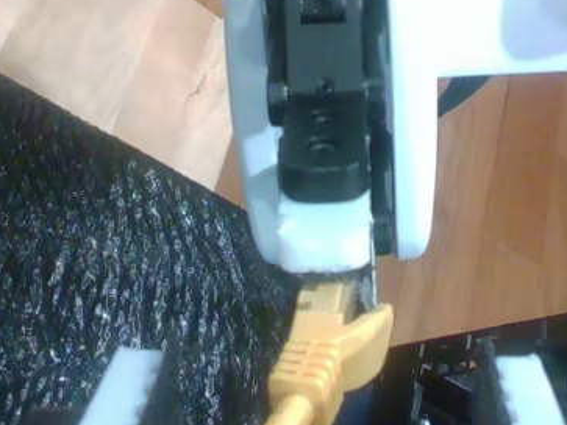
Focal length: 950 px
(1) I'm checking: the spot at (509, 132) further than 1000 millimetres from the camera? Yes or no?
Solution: Yes
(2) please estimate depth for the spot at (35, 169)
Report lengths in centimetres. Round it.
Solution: 51 centimetres
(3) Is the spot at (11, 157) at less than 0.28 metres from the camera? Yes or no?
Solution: No
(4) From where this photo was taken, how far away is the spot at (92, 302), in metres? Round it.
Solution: 0.52 metres
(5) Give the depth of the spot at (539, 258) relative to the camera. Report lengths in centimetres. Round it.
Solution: 227 centimetres
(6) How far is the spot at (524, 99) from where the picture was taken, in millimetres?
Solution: 2376 millimetres
